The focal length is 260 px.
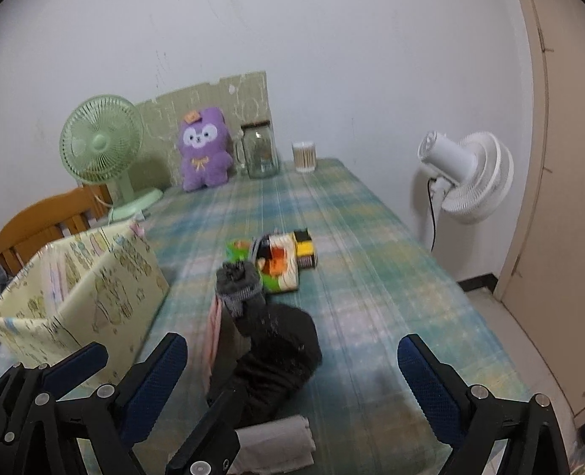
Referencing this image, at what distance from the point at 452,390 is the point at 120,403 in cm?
10.7

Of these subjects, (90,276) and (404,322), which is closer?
(90,276)

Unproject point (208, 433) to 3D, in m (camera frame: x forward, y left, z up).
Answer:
(0.072, 0.031, -0.071)

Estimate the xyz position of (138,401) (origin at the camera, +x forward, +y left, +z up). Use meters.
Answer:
(0.060, 0.050, -0.051)

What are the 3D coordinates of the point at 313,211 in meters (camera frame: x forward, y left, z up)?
(0.428, -0.034, 0.042)

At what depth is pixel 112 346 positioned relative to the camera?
171 millimetres

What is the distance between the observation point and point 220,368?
19.3 centimetres

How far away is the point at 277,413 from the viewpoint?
154 millimetres

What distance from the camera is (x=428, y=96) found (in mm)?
660

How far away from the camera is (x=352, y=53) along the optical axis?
594 mm

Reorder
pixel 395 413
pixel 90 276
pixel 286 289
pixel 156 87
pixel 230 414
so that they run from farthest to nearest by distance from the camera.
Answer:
pixel 156 87 > pixel 286 289 > pixel 90 276 > pixel 395 413 > pixel 230 414

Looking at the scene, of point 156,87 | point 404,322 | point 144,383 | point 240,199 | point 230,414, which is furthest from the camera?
point 156,87

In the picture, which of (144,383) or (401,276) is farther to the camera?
(401,276)

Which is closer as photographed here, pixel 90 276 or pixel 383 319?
pixel 90 276

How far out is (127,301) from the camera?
20.6 cm

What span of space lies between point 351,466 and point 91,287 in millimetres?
233

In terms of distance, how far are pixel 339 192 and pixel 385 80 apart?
0.45m

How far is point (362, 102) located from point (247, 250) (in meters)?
0.63

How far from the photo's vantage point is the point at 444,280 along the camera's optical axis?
249 mm

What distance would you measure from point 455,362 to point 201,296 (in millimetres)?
266

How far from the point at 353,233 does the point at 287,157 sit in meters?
0.46

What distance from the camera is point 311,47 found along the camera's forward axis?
0.58 m

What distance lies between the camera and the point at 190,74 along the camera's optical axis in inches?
22.84
